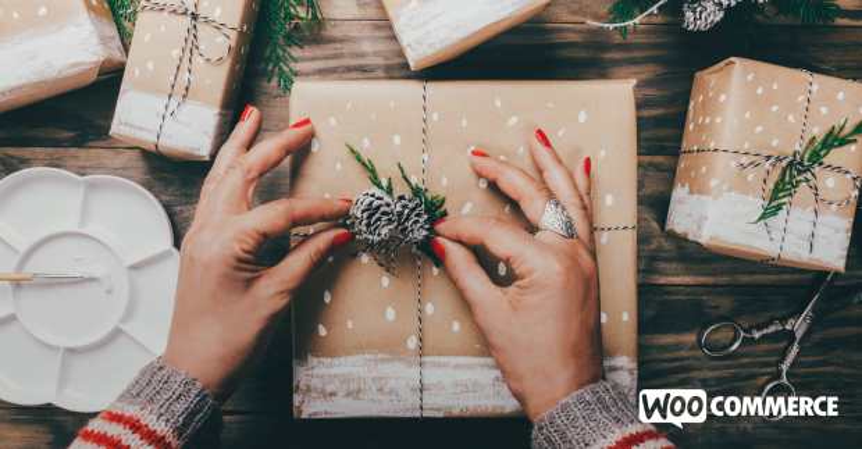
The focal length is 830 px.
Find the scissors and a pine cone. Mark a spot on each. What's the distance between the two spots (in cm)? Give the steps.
Scissors: at (768, 330), depth ≈ 59.9 cm
Pine cone: at (373, 217), depth ≈ 49.4 cm
Offset across the image ≈ 28.9 cm
Depth offset = 59.9 − 49.4 = 10.5 cm
Total distance = √(offset across the image² + depth offset²) = √(28.9² + 10.5²) = 30.7 cm
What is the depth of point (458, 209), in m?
0.53
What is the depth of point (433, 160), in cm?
52.9
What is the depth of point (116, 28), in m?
0.58
